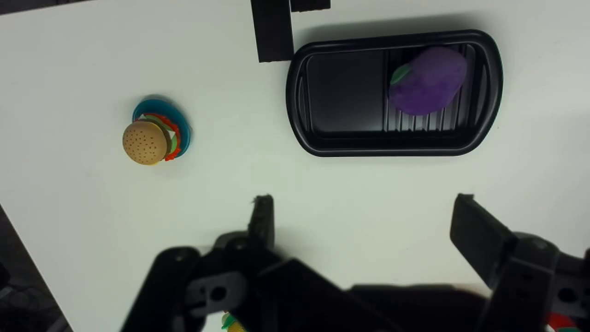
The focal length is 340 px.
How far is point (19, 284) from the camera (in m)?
2.258
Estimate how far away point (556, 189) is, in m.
0.473
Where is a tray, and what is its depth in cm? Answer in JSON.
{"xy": [345, 91], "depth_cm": 46.3}
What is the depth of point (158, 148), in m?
0.498
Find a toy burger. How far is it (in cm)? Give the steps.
Pixel: (145, 143)
Edge pixels: (144, 164), (172, 105)
Span in the image = sqrt((172 - 144)**2 + (164 - 105)**2) = 65 px
Physical span ~ 10.0 cm
Depth = focal length * physical span / span in the image = 340 * 10.0 / 65 = 52.3 cm
